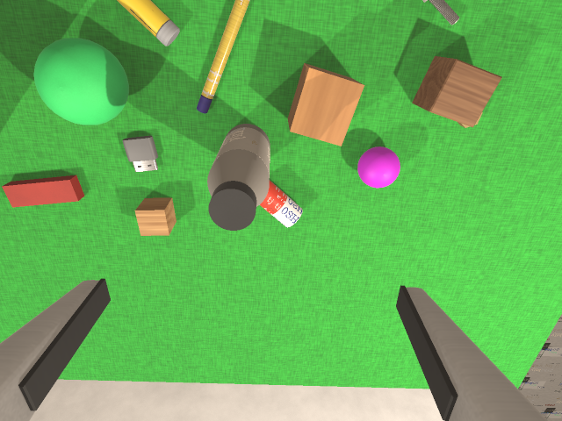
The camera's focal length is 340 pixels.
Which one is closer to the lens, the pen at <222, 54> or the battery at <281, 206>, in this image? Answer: The pen, I think.
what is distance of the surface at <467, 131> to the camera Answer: Its depth is about 33.8 centimeters.
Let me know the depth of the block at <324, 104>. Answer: Roughly 27.6 centimeters.
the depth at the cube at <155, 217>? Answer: Its depth is about 34.2 centimeters.
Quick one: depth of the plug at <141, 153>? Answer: Approximately 33.2 centimeters.
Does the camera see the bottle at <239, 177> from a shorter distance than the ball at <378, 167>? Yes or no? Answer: Yes
